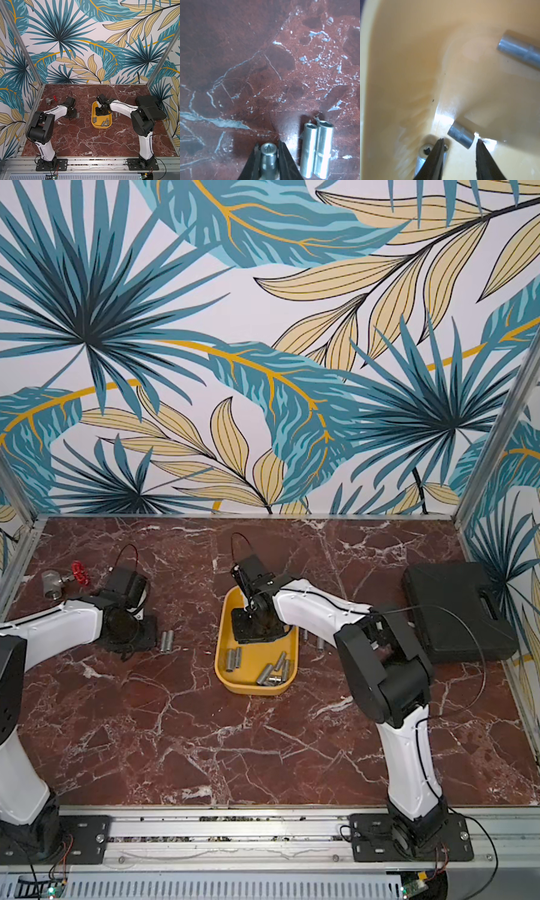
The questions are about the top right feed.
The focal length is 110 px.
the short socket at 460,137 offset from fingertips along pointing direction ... 0.009 metres
